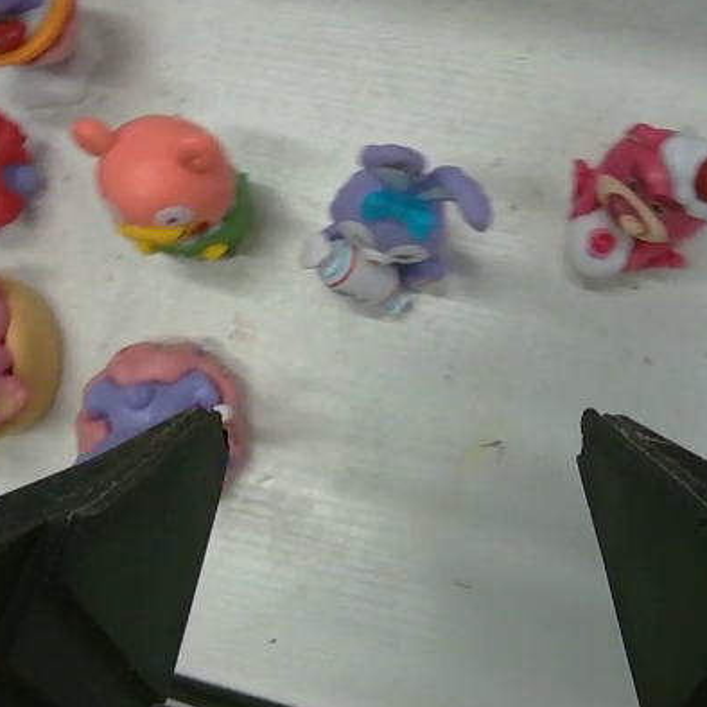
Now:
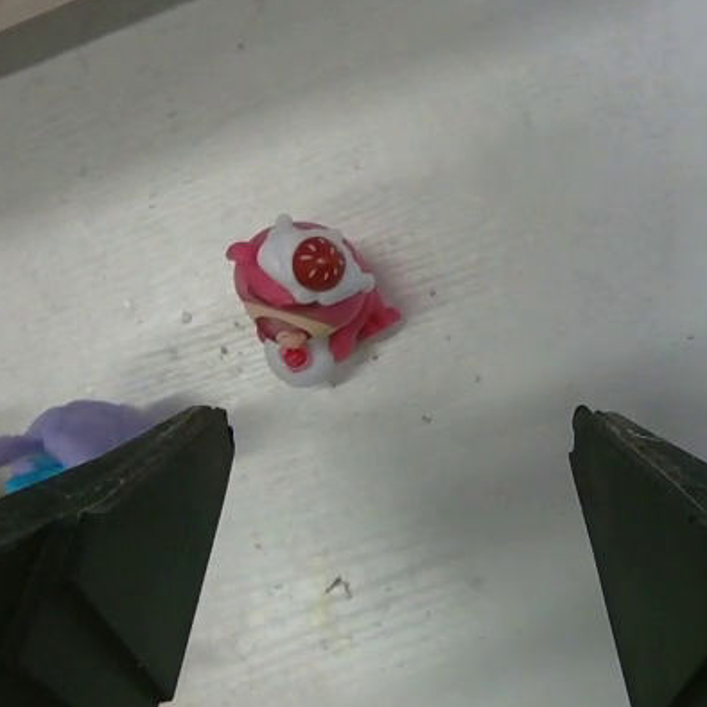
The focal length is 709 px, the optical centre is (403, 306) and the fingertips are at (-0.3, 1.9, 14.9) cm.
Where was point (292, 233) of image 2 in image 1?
[706, 143]
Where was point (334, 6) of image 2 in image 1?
out of view
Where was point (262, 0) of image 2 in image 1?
out of view
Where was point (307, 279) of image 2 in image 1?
[704, 187]
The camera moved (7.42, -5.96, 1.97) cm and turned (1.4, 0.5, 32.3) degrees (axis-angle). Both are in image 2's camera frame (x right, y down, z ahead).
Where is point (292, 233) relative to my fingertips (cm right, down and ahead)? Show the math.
Same point in image 1: (706, 143)
Lens distortion: small
Without the rotation = (706, 143) rotated by (-1.4, -0.5, -32.3) degrees = (569, 28)
Parallax in x = 569 - 292 = 277 px
Pixels from centre = 569 - 403 = 166 px
Depth = (focal length * move right - pixels from centre * move ahead) / parallax = (709 * 7.42 - 166 * 1.97) / 277 = (5260.78 - 327.02) / 277 = 4933.76 / 277 = 17.8 cm
Right of the camera = (x - centre x) * depth / focal length = (292 - 403) * 17.8 / 709 = -2.8 cm
Down from the camera = (y - centre y) * depth / focal length = (233 - 306) * 17.8 / 709 = -1.8 cm
From the fingertips = (right, down, depth) - fingertips = (-2.8, -1.8, 17.8) - (-0.3, 1.9, 14.9) = (-2.5, -3.7, 2.9) cm
Between the fingers? no
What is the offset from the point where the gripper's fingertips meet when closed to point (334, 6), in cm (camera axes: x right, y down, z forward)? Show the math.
Same point in image 1: out of view, so can't triangulate
Estimated depth ≈ 23.9 cm
Right of the camera = (x - centre x) * depth / focal length = (334 - 403) * 23.9 / 709 = -2.3 cm
Down from the camera = (y - centre y) * depth / focal length = (6 - 306) * 23.9 / 709 = -10.1 cm
From the fingertips = (right, down, depth) - fingertips = (-2.3, -10.1, 23.9) - (-0.3, 1.9, 14.9) = (-2.0, -12.0, 9.0) cm
Between the fingers? no
